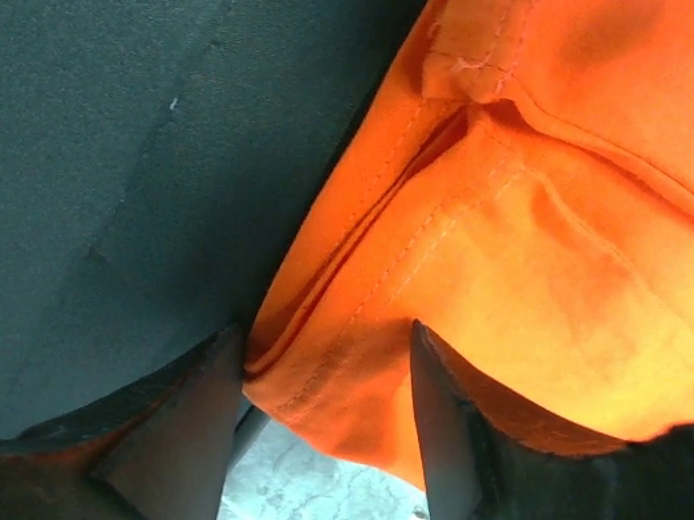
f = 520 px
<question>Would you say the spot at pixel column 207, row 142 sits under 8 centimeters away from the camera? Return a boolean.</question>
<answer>false</answer>
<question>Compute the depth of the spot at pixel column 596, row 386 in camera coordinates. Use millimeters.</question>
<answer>167 millimeters</answer>
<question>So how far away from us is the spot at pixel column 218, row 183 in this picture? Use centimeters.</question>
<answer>12.9 centimeters</answer>
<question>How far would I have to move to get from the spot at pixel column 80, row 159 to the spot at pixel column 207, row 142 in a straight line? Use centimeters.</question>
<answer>3.0 centimeters</answer>
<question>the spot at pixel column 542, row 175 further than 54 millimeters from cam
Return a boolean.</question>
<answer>true</answer>
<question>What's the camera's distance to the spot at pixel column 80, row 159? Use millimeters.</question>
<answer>122 millimeters</answer>
